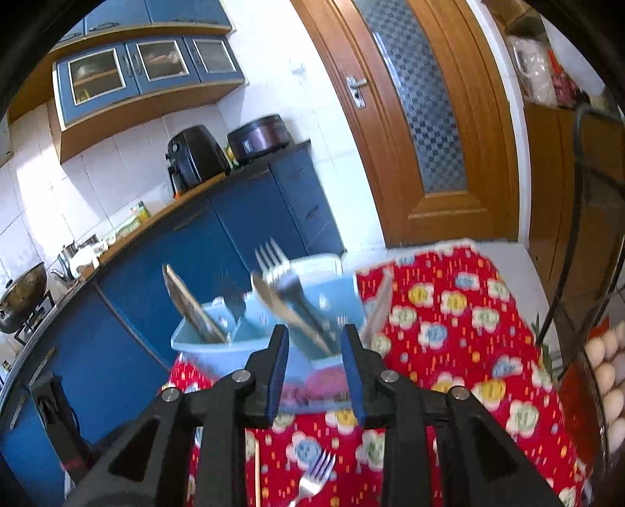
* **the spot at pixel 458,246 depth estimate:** 0.36 m
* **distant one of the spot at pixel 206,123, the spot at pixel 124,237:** the spot at pixel 206,123
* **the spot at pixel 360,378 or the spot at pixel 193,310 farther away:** the spot at pixel 193,310
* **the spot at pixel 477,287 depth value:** 0.28 m
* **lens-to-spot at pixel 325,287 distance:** 0.21 m
